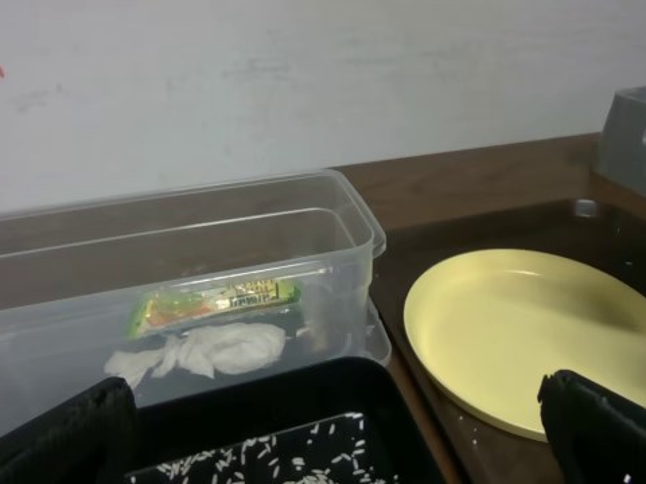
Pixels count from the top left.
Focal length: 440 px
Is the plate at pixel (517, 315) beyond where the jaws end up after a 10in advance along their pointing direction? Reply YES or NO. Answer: NO.
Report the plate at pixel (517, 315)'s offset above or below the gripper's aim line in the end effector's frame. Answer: Down 5.1in.
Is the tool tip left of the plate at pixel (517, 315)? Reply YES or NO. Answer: YES.
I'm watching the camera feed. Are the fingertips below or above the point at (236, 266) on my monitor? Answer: Below.
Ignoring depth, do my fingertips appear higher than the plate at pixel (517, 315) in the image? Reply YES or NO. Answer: NO.
